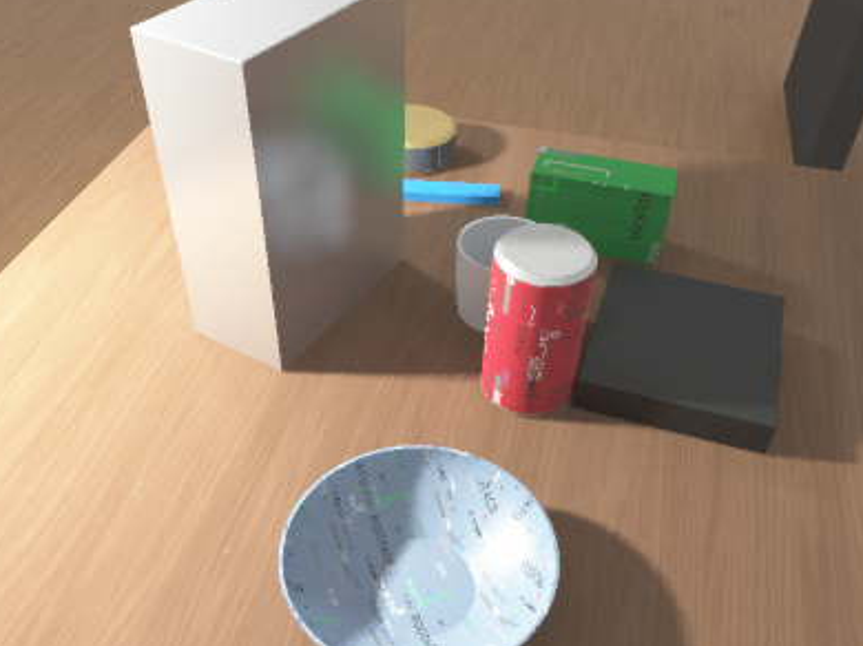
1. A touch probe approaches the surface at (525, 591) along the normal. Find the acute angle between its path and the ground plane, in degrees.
49
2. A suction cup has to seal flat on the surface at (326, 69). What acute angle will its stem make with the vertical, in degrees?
90
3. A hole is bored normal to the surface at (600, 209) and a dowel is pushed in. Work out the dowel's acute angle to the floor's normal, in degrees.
90
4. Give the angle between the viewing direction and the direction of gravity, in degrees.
50
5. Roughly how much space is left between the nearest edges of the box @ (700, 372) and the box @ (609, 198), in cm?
4.5
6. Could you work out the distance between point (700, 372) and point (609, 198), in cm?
18.6
